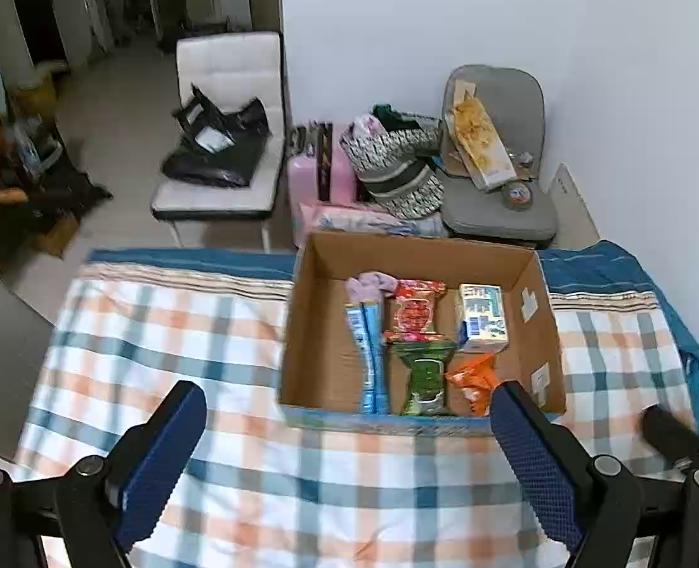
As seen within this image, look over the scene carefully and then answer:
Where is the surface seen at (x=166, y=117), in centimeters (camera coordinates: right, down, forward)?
(-124.6, -112.5, 227.3)

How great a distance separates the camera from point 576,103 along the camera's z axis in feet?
3.337

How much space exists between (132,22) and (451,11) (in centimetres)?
417.0

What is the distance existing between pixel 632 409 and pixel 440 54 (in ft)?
3.913

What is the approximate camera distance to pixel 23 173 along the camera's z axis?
1436 millimetres

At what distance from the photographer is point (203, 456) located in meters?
0.453

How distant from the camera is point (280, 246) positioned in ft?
4.971

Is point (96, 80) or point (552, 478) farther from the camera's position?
point (96, 80)

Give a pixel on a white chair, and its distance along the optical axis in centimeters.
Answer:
[231,67], 118.5 centimeters

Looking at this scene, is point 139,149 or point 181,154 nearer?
point 181,154

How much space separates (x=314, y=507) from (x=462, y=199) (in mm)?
1030

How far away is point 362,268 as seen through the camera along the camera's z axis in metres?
0.604

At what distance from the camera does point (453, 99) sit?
119.4 cm

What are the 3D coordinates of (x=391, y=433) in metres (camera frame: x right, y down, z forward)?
(0.054, 0.192, 0.473)

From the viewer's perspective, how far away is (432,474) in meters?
0.452

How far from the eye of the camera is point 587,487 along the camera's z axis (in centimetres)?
6.9

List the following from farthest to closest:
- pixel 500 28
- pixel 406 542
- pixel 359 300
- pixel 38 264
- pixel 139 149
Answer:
pixel 139 149, pixel 38 264, pixel 500 28, pixel 359 300, pixel 406 542

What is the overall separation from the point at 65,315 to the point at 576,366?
863mm
